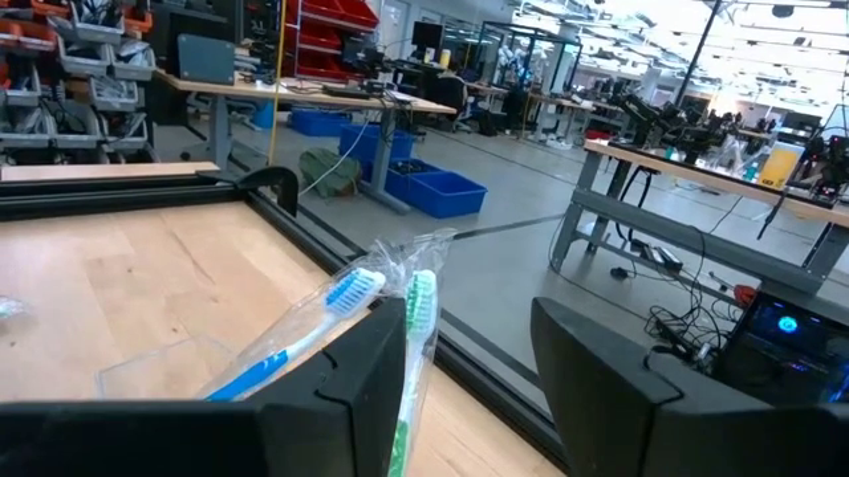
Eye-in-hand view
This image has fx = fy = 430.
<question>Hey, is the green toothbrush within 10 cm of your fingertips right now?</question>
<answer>yes</answer>
